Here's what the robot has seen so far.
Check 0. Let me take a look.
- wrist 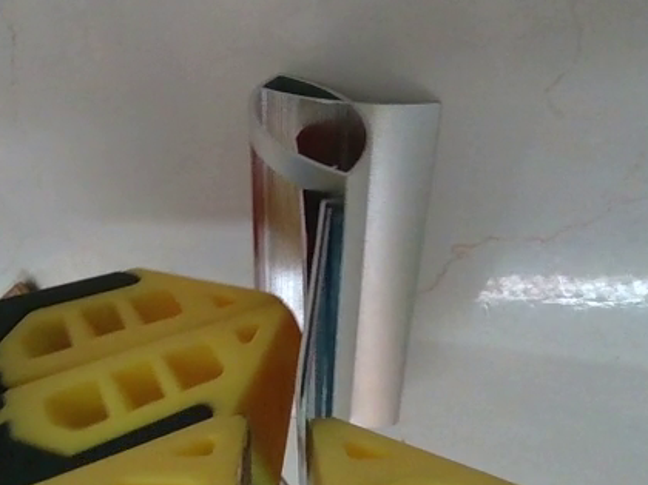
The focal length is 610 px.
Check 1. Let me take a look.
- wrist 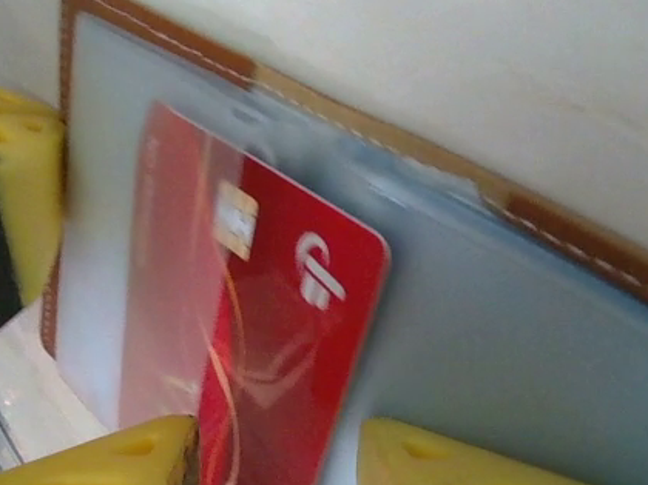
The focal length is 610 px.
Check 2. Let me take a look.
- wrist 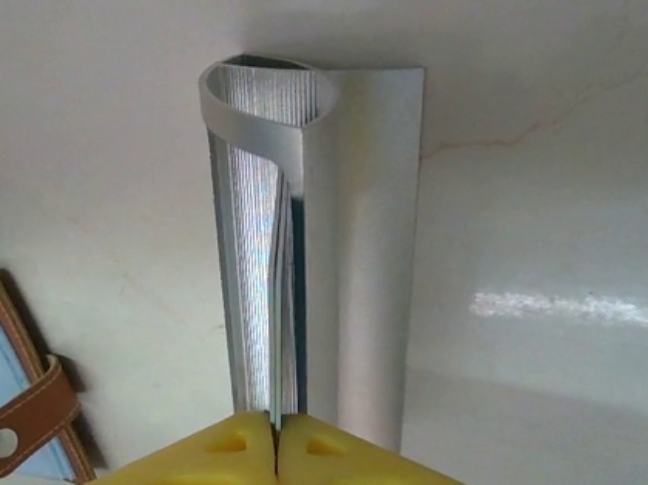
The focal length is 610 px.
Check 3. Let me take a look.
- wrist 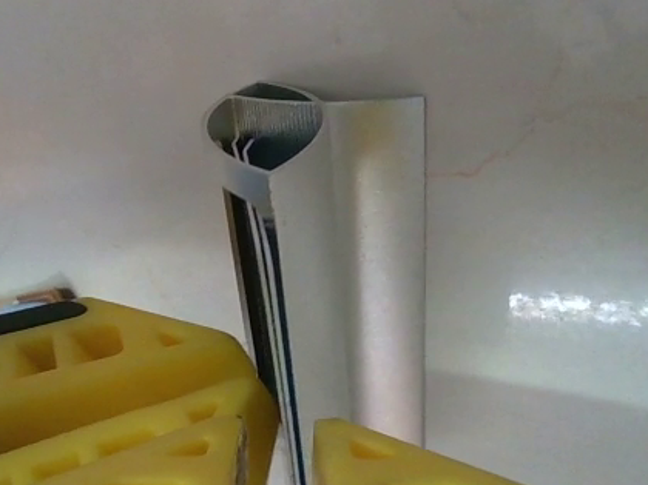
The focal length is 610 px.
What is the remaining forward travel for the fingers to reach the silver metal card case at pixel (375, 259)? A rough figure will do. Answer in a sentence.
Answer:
The axial distance from the jaws to the silver metal card case at pixel (375, 259) is 5 cm.
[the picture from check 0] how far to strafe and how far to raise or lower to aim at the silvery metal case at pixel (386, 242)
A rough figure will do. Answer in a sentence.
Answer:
Aiming the tool tip at the silvery metal case at pixel (386, 242) without moving forward requires 3 cm right and 0 cm up.
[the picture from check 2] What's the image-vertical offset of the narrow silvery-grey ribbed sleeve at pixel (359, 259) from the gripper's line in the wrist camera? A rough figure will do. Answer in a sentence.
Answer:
The end-effector-frame vertical offset from the gripper line to the narrow silvery-grey ribbed sleeve at pixel (359, 259) comes out to 1 cm up.
